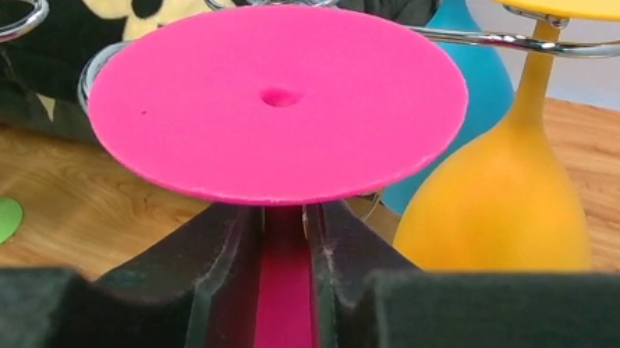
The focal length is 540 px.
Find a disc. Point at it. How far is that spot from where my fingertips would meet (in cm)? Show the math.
Where the fingertips would meet: pixel (285, 179), depth ≈ 14.9 cm
Disc: pixel (262, 105), depth ≈ 10.7 cm
Forward = object depth - fingertip depth = 10.7 - 14.9 = -4.2 cm
Right of the fingertips ≈ -0.3 cm
Down from the fingertips ≈ -2.0 cm
Total distance = sqrt(forward^2 + right^2 + down^2) = sqrt((-4.2)^2 + (-0.3)^2 + (-2.0)^2) = 4.7 cm
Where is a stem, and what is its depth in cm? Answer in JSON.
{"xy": [528, 105], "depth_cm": 19.1}
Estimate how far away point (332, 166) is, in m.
0.09
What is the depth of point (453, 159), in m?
0.22
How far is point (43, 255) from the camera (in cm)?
50.8
